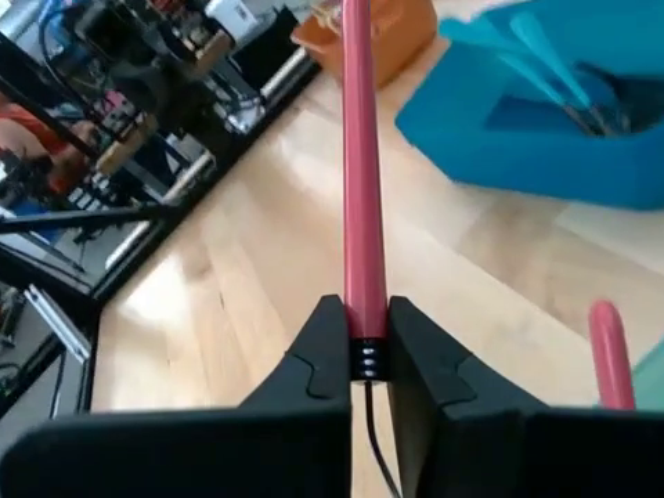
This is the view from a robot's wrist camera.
Find out if the pink handle near (365,325) is farther than 7 inches from the camera
Return JSON.
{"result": false}
Which lies at a shorter distance from the camera: the spot at (144,346) or the spot at (287,31)? Return JSON.
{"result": "spot at (144,346)"}
Depth check: which is nearer the camera, the spot at (425,262) or the spot at (33,165)? Return JSON.
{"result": "spot at (425,262)"}
What distance is the spot at (475,284) from the camera at (inches)? Return JSON.
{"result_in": 11.4}
In the actual world, the spot at (144,346) is how far from the pink handle near (365,325) (inches)? Return JSON.
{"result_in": 21.1}
depth from camera for the spot at (641,295)
(Unit: inches) Return JSON.
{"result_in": 8.8}
How far from the spot at (33,165) is the spot at (287,31) (inches)? Return JSON.
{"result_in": 60.7}
